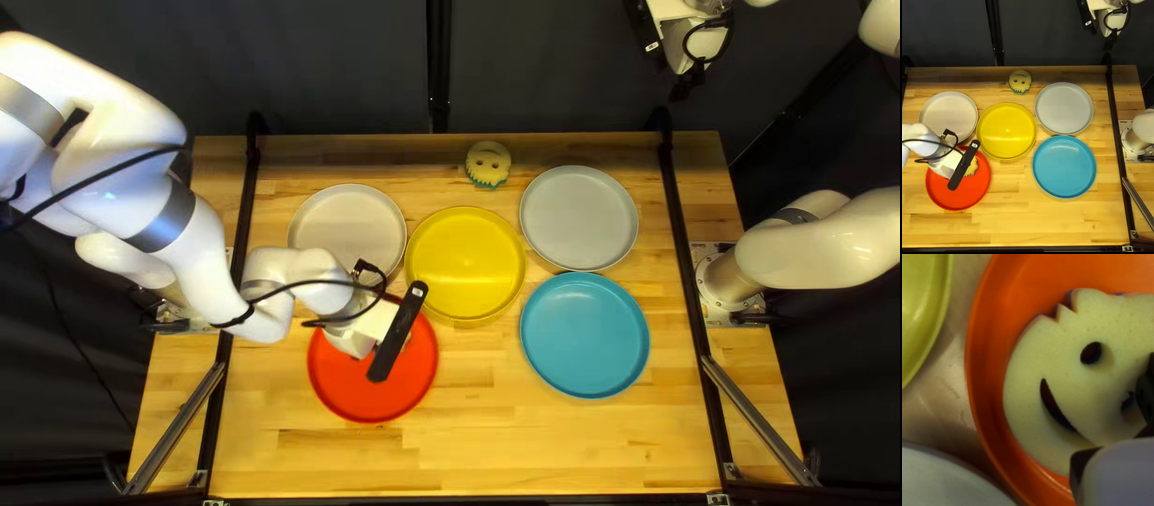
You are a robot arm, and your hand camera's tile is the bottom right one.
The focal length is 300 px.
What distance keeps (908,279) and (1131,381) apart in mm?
138

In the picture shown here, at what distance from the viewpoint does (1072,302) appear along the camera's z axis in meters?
0.149

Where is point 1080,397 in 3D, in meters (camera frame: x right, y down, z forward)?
(0.028, 0.009, 0.156)

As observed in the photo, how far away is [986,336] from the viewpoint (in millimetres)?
175

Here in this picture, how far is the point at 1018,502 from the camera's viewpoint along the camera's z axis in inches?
8.44

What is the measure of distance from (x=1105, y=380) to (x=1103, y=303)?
0.128ft

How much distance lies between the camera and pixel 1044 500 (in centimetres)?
20.0

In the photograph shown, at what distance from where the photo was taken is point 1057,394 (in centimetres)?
15.6

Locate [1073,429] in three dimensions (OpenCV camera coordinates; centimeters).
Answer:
(2.6, 2.9, 16.9)

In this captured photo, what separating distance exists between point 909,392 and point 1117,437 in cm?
13.4

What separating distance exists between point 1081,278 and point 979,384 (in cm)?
8.7

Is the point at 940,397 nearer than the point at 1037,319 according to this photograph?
No

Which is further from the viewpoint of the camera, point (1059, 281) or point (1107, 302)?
point (1059, 281)

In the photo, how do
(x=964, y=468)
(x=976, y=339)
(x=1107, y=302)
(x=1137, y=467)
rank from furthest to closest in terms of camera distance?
(x=964, y=468)
(x=976, y=339)
(x=1107, y=302)
(x=1137, y=467)

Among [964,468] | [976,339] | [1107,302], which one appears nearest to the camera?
[1107,302]

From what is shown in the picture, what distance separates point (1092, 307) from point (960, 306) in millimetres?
82

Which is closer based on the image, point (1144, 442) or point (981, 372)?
point (1144, 442)

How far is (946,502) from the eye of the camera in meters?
0.217

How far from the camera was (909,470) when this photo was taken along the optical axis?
0.210 meters

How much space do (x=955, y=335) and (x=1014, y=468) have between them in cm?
9.4

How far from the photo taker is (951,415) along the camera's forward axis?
0.201 metres

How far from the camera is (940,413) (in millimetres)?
201

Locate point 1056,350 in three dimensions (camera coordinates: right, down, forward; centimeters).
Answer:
(1.5, -1.5, 14.9)
